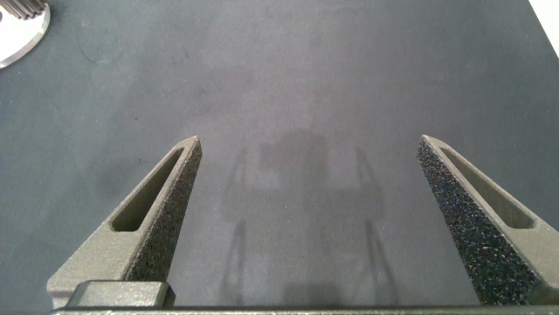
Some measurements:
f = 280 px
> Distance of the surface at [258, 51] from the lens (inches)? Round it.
12 inches
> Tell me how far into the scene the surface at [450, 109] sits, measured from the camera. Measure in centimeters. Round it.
27 centimeters
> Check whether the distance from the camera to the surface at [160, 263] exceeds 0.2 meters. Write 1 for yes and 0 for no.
0
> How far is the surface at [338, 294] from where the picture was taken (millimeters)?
209 millimeters
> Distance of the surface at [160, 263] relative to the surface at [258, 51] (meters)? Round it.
0.26 meters
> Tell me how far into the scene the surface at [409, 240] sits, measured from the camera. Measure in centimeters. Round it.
22 centimeters
